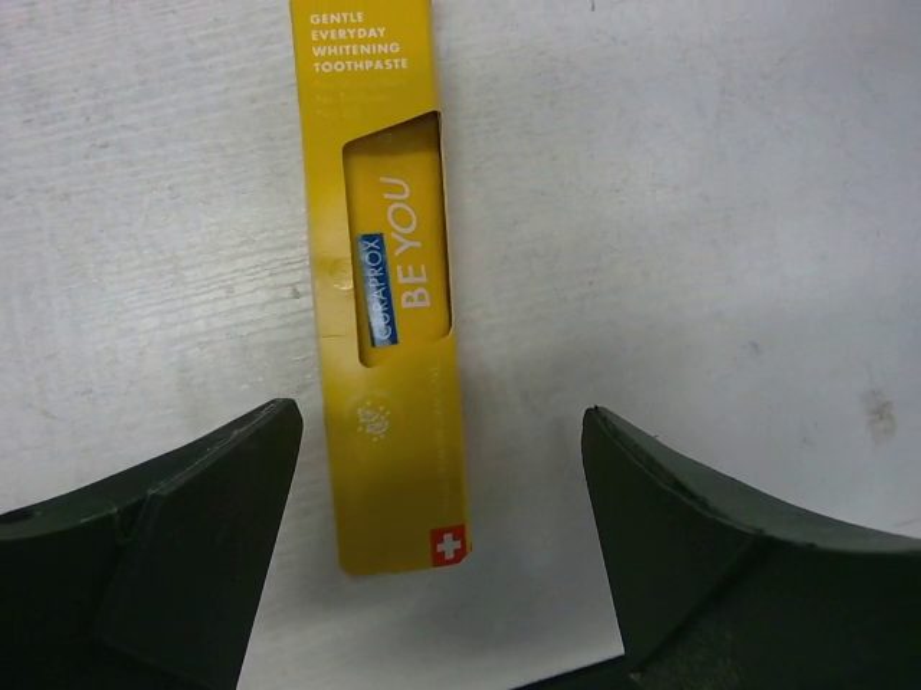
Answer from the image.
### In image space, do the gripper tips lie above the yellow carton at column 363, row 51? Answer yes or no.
No.

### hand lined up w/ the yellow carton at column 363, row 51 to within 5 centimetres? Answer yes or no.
no

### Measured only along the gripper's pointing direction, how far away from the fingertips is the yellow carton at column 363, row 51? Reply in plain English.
7.8 centimetres.

